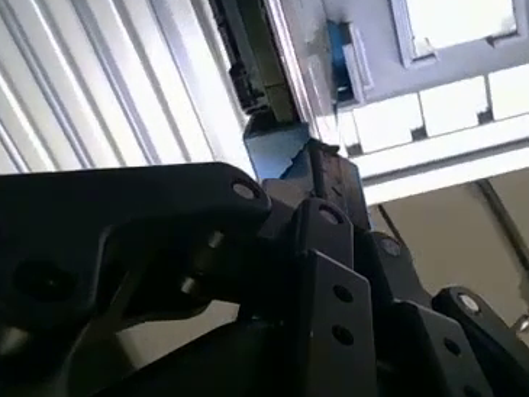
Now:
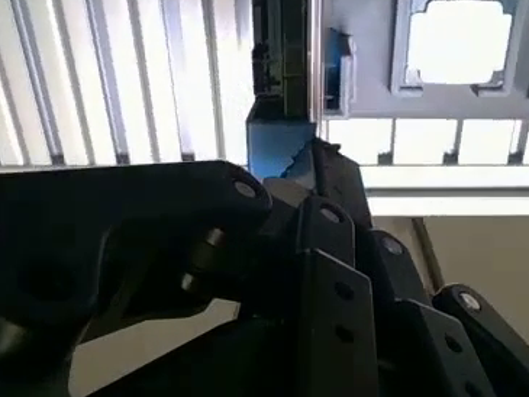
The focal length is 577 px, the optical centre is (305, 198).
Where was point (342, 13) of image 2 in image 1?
[339, 2]
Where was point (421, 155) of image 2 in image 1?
[454, 121]
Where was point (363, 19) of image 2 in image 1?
[360, 3]
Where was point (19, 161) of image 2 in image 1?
hidden
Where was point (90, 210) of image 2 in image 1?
on the gripper
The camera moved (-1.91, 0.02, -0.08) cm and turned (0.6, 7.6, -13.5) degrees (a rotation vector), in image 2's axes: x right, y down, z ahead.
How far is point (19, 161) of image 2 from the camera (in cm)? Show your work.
Same point in image 1: hidden, so can't triangulate
Depth by eye ≈ 35.1 cm
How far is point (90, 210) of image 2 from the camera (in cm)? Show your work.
Same point in image 1: it moves with the camera, so can't triangulate
Depth by eye ≈ 8.7 cm
